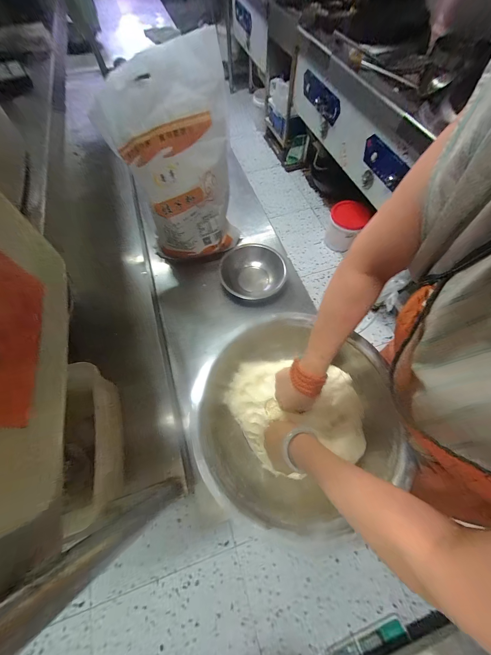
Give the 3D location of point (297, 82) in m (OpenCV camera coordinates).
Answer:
(0.353, -1.677, 1.540)

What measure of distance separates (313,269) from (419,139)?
799mm

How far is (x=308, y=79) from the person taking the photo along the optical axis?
142.6 centimetres

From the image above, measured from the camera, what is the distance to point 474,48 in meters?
0.925

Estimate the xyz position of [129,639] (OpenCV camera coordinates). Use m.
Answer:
(-0.450, 1.215, 0.876)

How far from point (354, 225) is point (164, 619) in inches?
83.25

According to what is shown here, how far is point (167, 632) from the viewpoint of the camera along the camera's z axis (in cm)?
88.0

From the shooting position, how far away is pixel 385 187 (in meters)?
1.109

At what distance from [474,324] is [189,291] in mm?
599

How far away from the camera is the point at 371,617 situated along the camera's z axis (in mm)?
885

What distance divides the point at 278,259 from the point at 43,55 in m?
0.670

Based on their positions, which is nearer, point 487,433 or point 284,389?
point 487,433

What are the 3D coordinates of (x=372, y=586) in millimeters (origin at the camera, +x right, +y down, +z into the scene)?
(526, 1075, 935)

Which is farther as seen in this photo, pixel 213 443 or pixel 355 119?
pixel 355 119

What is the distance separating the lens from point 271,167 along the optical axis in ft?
7.134

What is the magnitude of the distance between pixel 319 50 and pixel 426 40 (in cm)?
61.3

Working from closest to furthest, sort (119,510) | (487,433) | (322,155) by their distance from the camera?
1. (487,433)
2. (119,510)
3. (322,155)

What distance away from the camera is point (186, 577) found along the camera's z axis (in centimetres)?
94.4

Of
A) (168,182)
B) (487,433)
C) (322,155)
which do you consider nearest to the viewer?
(487,433)

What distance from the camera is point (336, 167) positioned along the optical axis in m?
1.599

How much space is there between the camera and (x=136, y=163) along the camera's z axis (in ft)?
1.537

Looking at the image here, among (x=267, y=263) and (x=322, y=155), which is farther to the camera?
(x=322, y=155)

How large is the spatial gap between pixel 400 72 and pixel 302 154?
0.989 m
